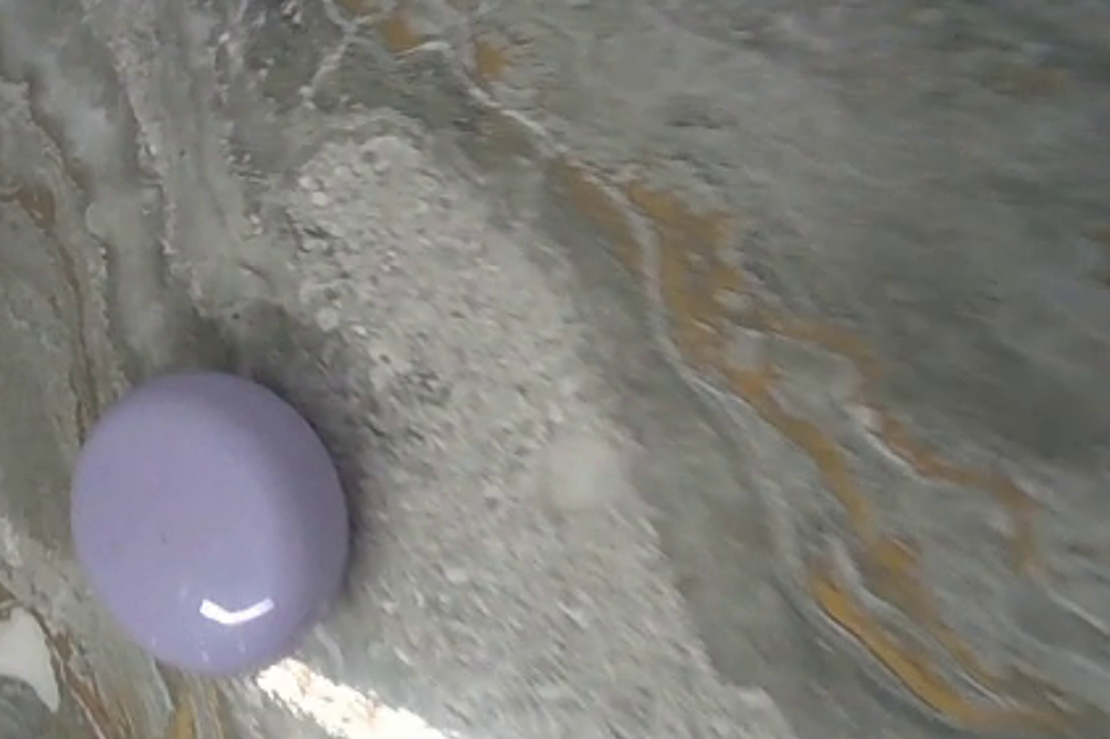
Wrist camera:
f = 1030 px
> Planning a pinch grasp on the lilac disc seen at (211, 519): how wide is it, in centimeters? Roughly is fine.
approx. 4 cm
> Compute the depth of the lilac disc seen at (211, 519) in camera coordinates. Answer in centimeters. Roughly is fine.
approx. 16 cm
